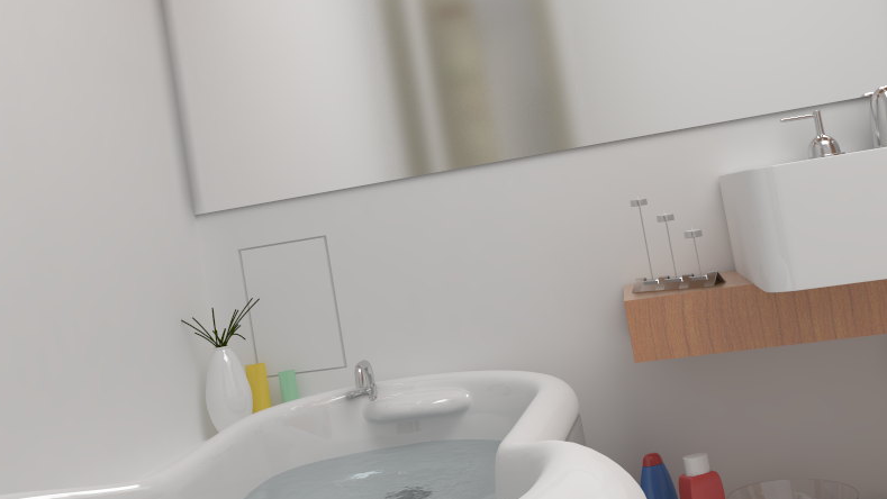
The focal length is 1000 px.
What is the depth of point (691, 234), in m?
2.04
